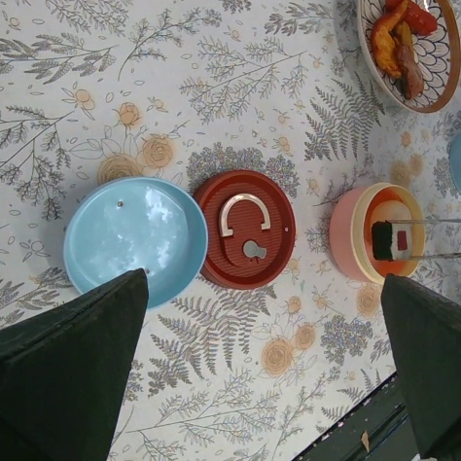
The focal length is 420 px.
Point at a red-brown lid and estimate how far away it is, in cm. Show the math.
Position in the image: (238, 193)
Endpoints: (240, 171), (252, 288)
Apparent span = sqrt((252 - 240)^2 + (288 - 171)^2) = 118 px
Real span: about 11.2 cm
Depth = focal length * real span / apparent span = 420 * 11.2 / 118 = 39.9 cm
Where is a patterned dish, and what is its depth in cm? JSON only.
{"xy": [436, 47], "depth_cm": 58.8}
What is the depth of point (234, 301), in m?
0.413
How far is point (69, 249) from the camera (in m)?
0.310
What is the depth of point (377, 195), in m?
0.475
